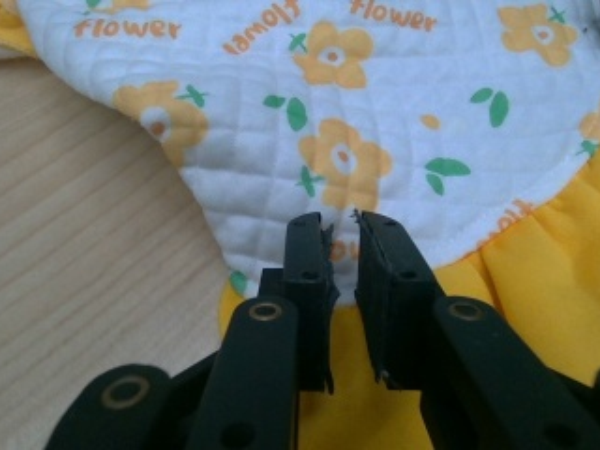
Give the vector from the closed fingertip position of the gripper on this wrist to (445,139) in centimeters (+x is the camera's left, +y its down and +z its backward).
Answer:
(-3.2, -3.2, -0.1)

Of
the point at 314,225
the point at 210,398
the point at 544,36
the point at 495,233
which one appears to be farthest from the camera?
the point at 544,36

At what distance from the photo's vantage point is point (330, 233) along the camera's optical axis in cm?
9.6

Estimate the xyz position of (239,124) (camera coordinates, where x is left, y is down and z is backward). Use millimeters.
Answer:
(15, -24, -97)

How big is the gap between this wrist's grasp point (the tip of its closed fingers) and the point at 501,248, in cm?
4.8

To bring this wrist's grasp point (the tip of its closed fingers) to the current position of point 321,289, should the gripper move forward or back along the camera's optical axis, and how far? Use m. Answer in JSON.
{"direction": "back", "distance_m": 0.039}

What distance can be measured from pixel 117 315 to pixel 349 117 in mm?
85

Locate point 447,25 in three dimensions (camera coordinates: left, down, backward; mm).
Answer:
(-52, -71, -144)

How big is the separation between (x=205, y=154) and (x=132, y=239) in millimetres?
46

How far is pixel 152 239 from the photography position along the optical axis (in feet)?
0.410

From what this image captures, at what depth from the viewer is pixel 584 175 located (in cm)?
12.8

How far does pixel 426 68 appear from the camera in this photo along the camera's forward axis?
12.9 cm

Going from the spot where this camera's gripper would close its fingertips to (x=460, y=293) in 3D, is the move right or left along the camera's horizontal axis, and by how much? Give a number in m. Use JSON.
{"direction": "right", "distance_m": 0.029}

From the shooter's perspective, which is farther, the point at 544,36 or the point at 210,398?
the point at 544,36

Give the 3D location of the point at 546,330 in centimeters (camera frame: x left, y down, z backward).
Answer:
(-5.8, 2.5, -9.4)

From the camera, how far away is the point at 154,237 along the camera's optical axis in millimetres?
125

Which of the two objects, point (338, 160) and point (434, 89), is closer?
point (338, 160)

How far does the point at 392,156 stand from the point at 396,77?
3.5 centimetres

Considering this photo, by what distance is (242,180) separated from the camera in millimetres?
96

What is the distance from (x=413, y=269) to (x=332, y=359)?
3.0cm

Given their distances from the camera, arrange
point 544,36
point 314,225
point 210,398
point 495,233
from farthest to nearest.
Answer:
1. point 544,36
2. point 495,233
3. point 314,225
4. point 210,398

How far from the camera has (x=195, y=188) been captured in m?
0.097

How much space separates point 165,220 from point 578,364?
11.4 centimetres

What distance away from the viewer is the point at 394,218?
101 millimetres

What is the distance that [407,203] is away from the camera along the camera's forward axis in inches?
4.03

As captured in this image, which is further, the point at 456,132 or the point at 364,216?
the point at 456,132

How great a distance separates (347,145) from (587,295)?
0.249ft
